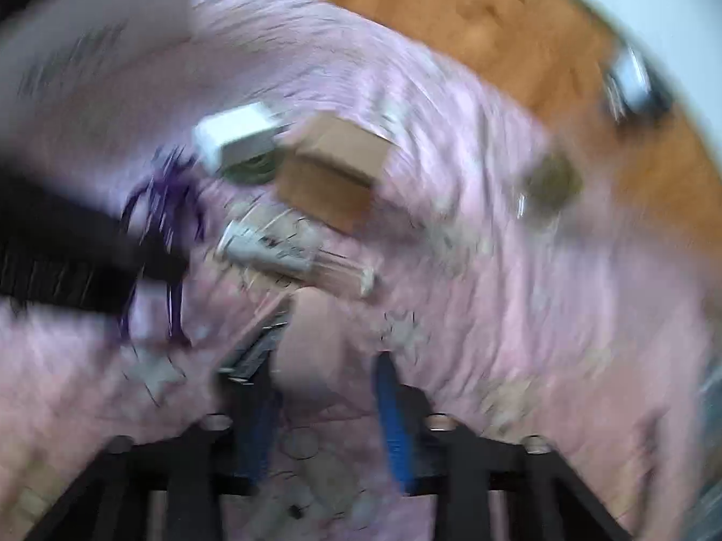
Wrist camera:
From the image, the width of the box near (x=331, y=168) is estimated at 4.8 cm.
